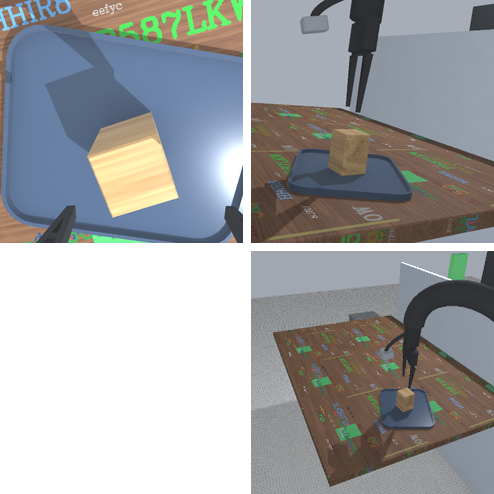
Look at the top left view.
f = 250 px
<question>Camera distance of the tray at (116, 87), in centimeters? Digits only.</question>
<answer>23.8</answer>
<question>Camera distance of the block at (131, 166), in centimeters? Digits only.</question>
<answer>17.5</answer>
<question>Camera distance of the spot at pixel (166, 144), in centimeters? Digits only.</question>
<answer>24.8</answer>
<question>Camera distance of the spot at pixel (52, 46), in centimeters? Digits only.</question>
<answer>23.2</answer>
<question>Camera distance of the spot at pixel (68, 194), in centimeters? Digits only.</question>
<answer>26.7</answer>
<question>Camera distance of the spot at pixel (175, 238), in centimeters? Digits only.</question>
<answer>27.2</answer>
